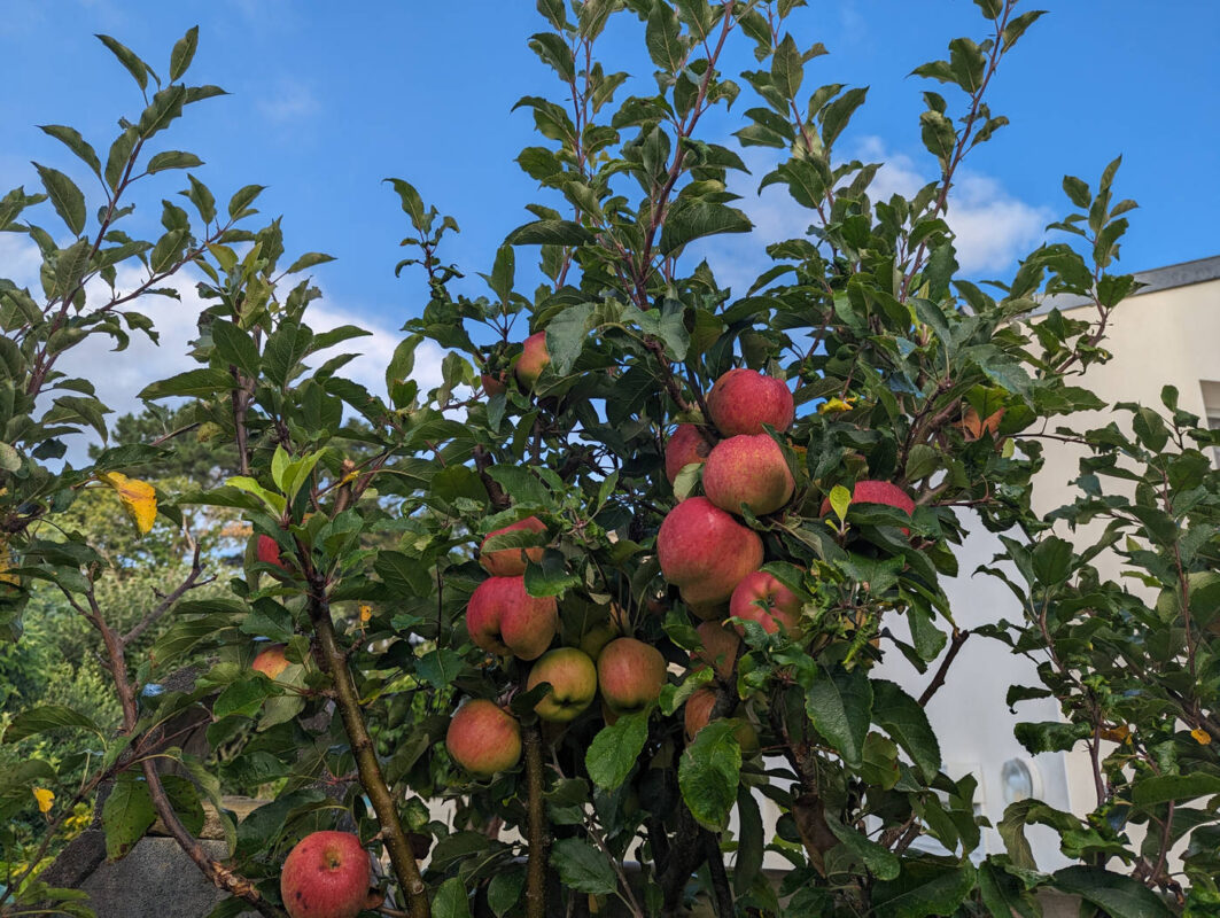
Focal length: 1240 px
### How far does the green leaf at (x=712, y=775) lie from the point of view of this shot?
The green leaf at (x=712, y=775) has a depth from the camera of 85.7cm.

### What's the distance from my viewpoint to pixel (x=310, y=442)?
From the lens, pixel (x=310, y=442) is about 107.6cm away.

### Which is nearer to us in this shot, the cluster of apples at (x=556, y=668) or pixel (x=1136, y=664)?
Of the cluster of apples at (x=556, y=668) and pixel (x=1136, y=664), the lower depth value goes to the cluster of apples at (x=556, y=668).

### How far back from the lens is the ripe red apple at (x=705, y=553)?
By my estimate, the ripe red apple at (x=705, y=553) is 95.9cm from the camera.

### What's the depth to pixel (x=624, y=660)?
From where the picture was taken, pixel (x=624, y=660) is about 101.8cm away.

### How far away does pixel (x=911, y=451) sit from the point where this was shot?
The camera's distance to pixel (x=911, y=451) comes out to 101.2cm.

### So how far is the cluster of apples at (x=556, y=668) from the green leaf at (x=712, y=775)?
The 3D distance between the cluster of apples at (x=556, y=668) and the green leaf at (x=712, y=775) comes to 21.4cm.

